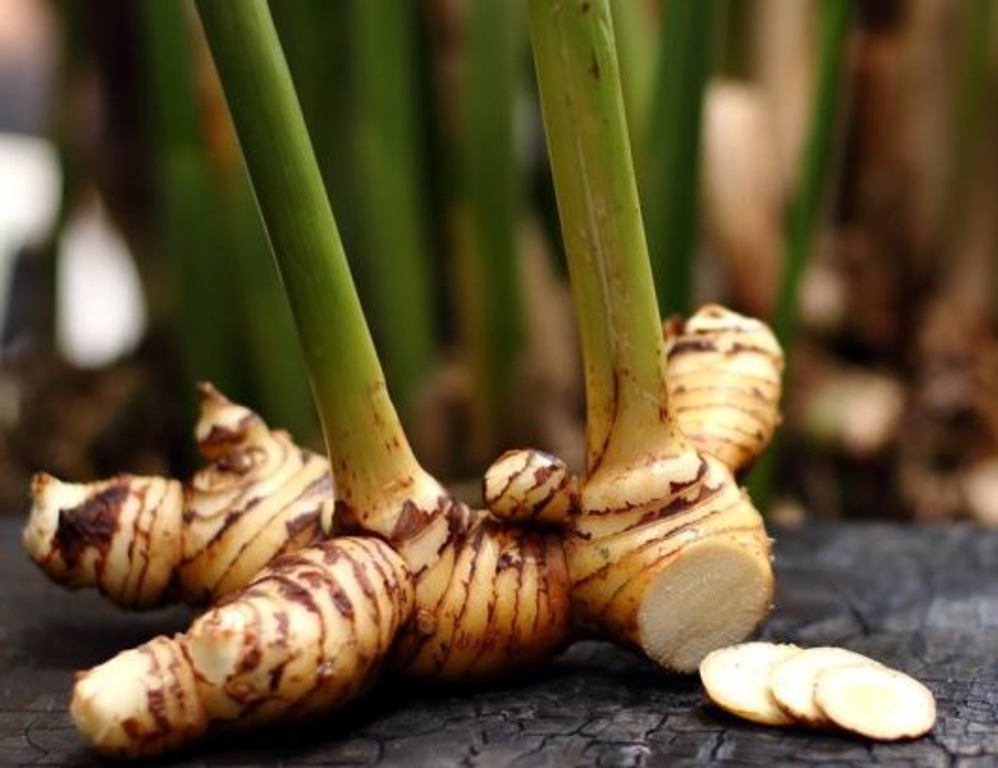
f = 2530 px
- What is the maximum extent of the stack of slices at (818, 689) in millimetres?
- 50 mm
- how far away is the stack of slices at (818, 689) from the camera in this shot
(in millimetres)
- 528 mm
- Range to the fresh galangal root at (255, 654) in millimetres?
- 508 mm
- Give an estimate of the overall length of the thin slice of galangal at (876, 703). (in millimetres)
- 26 mm
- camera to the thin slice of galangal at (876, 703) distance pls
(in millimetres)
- 527 mm
